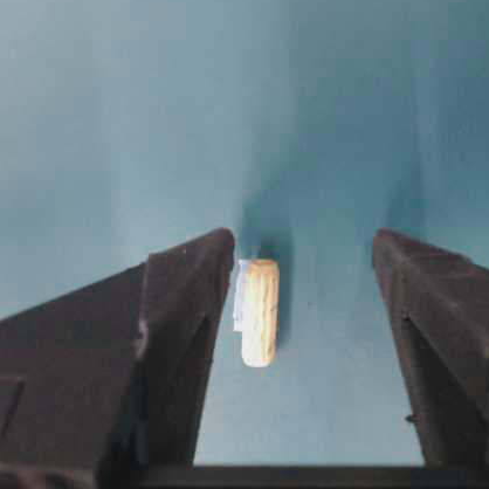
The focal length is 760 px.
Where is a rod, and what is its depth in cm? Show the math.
Pixel: (259, 311)
Edges: (253, 365), (258, 259)
Span in the image = sqrt((258 - 253)**2 + (365 - 259)**2) = 106 px
Real span ~ 2.3 cm
Depth = focal length * real span / span in the image = 760 * 2.3 / 106 = 16.5 cm
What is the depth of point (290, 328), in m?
0.17
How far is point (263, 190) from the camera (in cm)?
16.5
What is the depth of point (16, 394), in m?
0.07
